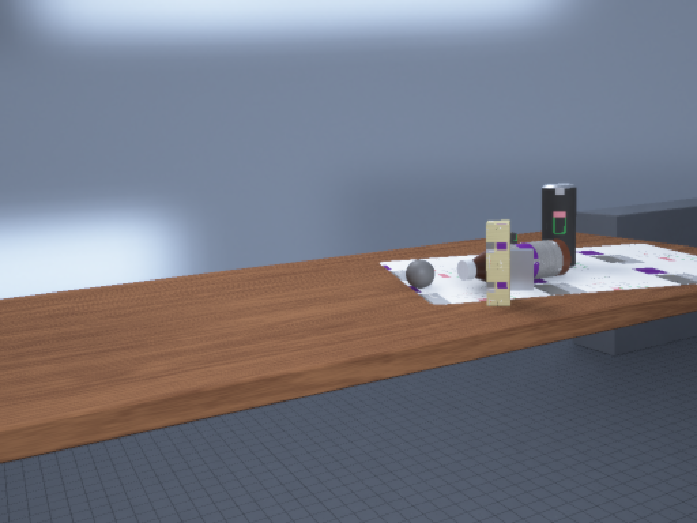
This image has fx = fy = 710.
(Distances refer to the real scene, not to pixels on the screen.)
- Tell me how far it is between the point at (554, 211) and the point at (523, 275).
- Approx. 7 inches
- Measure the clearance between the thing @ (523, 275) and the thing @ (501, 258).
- Approx. 2 inches
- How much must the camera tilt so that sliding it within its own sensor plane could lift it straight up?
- Approx. 10 degrees
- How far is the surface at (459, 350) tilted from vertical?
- Approx. 0 degrees
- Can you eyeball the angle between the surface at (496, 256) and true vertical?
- Approx. 0 degrees
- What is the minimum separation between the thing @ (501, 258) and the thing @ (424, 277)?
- Approx. 4 inches
